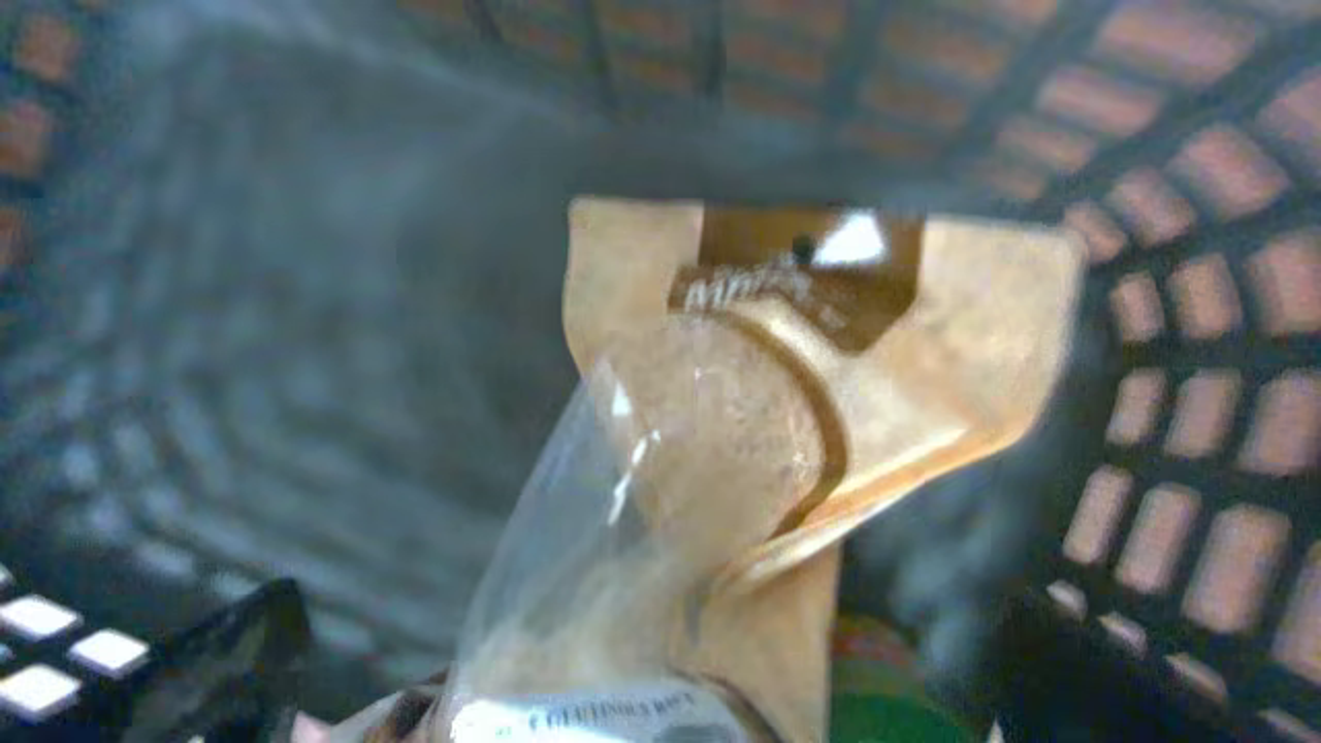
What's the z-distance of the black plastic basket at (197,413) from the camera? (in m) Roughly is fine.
Roughly 0.24 m
